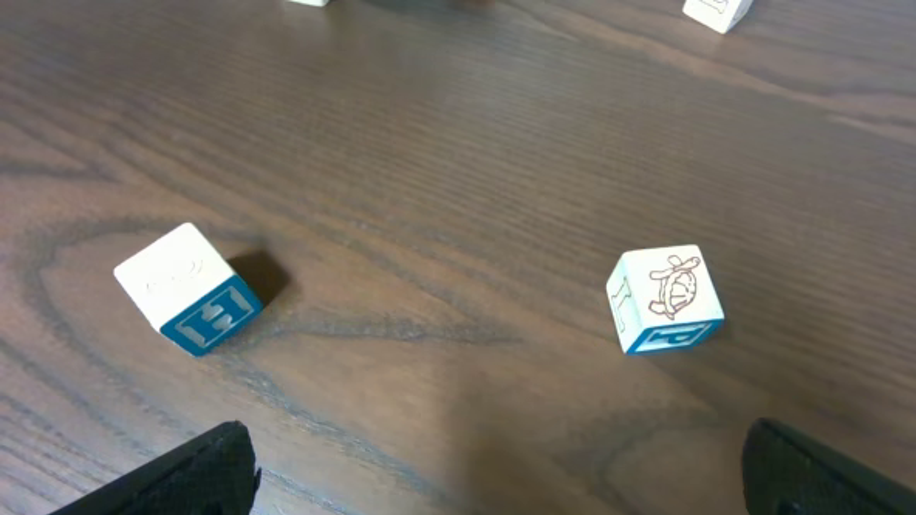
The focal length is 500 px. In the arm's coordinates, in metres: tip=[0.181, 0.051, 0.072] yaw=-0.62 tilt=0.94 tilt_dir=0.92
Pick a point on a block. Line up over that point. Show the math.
Block: at (191, 294)
Spot straight below the gripper: (480, 503)
Offset right in the picture ≈ -0.098 m
Offset up in the picture ≈ 0.060 m
Picture right, in the arm's axes = (cos(yaw), sin(yaw)) = (cos(-0.62), sin(-0.62)) = (0.814, -0.581)
Picture up, in the arm's axes = (-sin(yaw), cos(yaw)) = (0.581, 0.814)
Move = offset right · picture right + offset up · picture up = -0.098 · (0.814, -0.581) + 0.060 · (0.581, 0.814) = (-0.045, 0.106) m
Goal = tip + move = (0.181, 0.051) + (-0.045, 0.106) = (0.136, 0.157) m
Length of the move = √((-0.045)² + 0.106²) = 0.115 m
Lined up already (within 0.02 m)? 0.115 ≥ 0.02, so no
